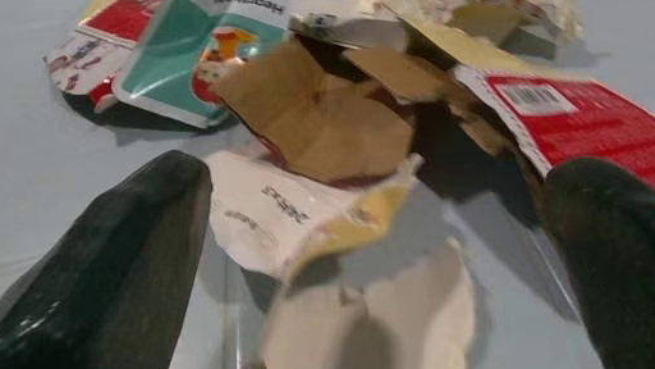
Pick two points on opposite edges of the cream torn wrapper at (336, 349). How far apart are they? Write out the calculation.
Real span: about 6.4 cm
Endpoints: (262, 349), (468, 349)
Apparent span = 468 - 262 = 206 px
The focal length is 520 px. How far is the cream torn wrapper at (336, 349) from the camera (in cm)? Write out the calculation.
Distance from the camera = focal length * real span / apparent span = 520 * 6.4 / 206 = 16.2 cm
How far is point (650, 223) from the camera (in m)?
0.072
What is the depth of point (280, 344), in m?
0.164
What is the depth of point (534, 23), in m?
0.287
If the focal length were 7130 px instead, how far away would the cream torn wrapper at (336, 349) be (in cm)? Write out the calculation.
Distance from the camera = focal length * real span / apparent span = 7130 * 6.4 / 206 = 221.5 cm
